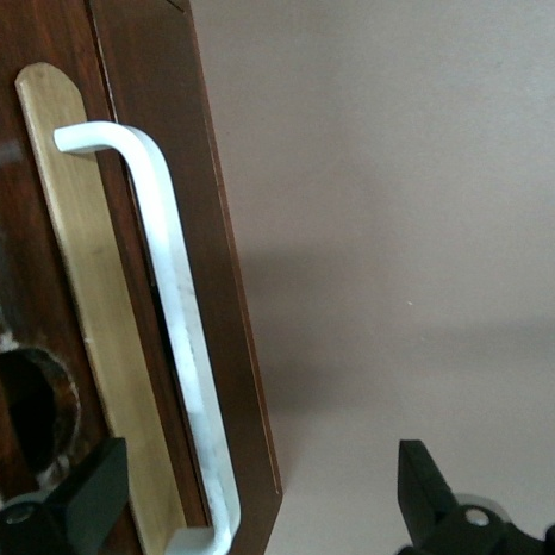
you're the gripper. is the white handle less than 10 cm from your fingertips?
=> yes
